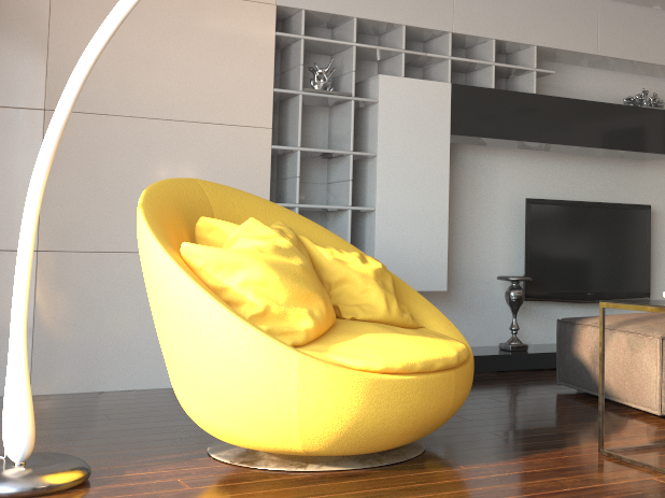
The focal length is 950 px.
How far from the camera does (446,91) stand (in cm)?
575

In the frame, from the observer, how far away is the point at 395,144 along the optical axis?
5622 mm

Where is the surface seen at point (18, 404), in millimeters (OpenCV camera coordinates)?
(-939, 468, 3093)

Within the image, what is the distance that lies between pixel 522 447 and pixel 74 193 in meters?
2.64

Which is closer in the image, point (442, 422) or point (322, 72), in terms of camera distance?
point (442, 422)

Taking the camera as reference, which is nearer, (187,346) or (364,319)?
(187,346)

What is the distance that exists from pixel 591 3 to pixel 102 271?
3.58 metres

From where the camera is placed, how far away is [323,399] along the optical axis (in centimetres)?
291

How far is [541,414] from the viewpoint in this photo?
429cm

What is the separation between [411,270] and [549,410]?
1512mm

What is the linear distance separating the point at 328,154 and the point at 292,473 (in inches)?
106

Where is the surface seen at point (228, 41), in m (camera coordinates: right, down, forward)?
(-0.56, -1.13, 5.24)

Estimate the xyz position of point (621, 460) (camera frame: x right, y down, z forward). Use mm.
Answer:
(1026, 759, 3322)

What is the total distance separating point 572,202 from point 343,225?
71.0 inches

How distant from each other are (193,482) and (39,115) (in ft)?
8.12

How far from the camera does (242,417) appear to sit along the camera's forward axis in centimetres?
301

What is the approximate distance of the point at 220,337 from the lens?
2915 mm

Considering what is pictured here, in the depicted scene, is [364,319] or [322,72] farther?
[322,72]

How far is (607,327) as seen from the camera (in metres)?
4.56

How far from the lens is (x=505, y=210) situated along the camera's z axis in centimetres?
636

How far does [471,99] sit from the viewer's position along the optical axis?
582cm

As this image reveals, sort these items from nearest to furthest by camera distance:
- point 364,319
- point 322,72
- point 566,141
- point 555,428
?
point 364,319, point 555,428, point 322,72, point 566,141

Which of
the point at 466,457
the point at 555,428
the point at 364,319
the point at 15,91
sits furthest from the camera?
the point at 15,91
